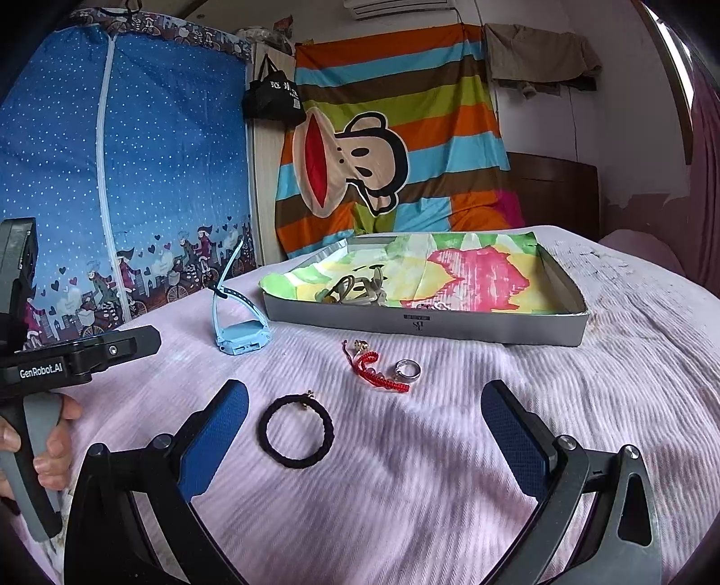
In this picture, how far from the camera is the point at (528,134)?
118.4 cm
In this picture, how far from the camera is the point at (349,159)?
135.4 cm
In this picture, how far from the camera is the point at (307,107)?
128.4 cm
